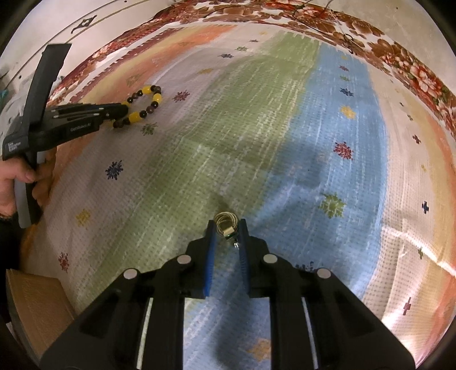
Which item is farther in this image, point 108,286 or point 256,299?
point 256,299

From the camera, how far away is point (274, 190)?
129 millimetres

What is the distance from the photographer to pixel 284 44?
255mm

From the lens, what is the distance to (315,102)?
6.67 inches

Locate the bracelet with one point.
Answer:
(156, 98)

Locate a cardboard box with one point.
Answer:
[37,302]

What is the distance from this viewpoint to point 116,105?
6.95 inches

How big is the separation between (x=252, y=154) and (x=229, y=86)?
105 millimetres

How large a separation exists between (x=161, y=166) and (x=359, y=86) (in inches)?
12.38

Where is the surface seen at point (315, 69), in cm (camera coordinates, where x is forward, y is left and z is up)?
(20.9, -13.9, 18.3)

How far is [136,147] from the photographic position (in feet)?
0.519

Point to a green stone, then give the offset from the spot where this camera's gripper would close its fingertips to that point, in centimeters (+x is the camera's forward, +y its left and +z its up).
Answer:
(225, 221), offset (-0.7, 0.3, 1.0)

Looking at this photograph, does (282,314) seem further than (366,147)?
No

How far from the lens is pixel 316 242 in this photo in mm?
109

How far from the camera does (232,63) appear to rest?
217 millimetres

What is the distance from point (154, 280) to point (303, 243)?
0.097 m

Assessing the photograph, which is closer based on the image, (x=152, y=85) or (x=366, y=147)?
(x=366, y=147)

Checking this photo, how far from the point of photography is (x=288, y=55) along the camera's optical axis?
0.231 meters

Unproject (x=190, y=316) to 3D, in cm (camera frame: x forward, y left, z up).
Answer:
(9.3, 2.6, -9.1)

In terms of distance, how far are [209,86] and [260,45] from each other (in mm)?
179
